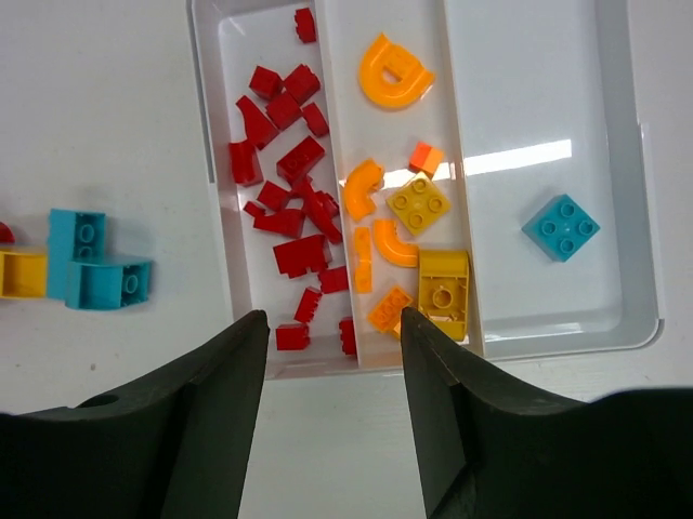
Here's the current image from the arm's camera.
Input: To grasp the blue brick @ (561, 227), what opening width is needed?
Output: 3.4 centimeters or so.
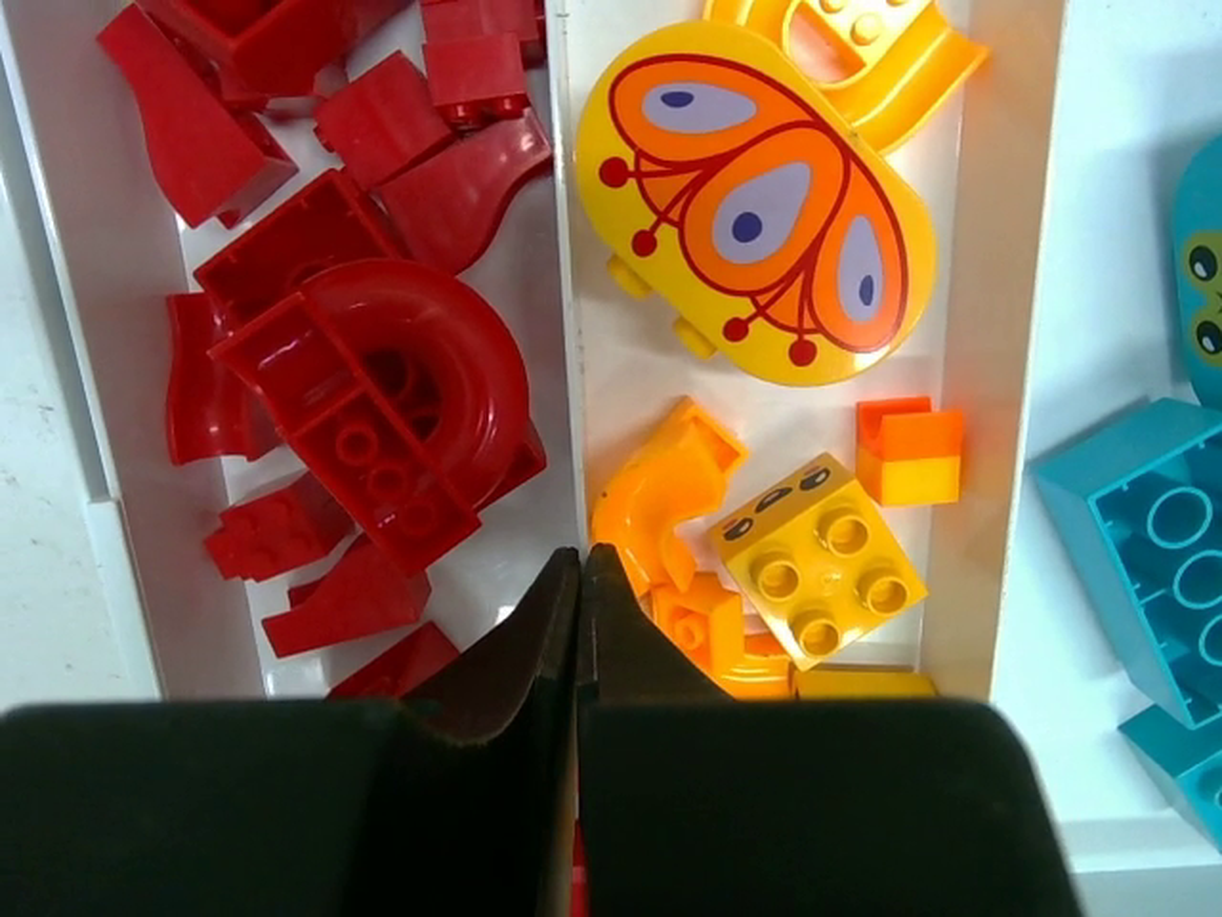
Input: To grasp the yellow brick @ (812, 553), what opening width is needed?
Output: 2.9 centimeters or so.
